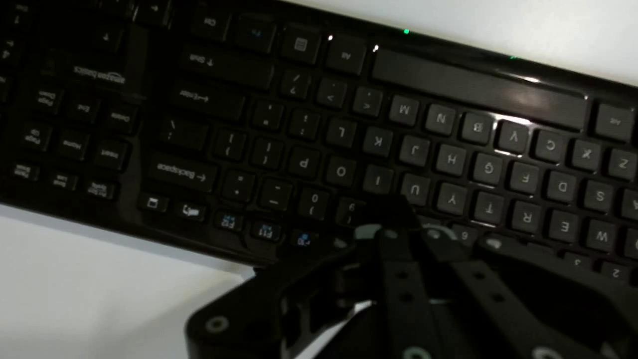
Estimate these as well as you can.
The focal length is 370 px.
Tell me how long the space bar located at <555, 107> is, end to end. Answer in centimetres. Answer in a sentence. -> The longest measurement of the space bar located at <555, 107> is around 11.0 centimetres.
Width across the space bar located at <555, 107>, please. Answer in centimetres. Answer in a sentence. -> The real-world width of the space bar located at <555, 107> is close to 1.7 centimetres.
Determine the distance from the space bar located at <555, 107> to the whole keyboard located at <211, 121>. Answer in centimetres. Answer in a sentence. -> The estimated distance from the whole keyboard located at <211, 121> to the space bar located at <555, 107> is 17.4 centimetres.
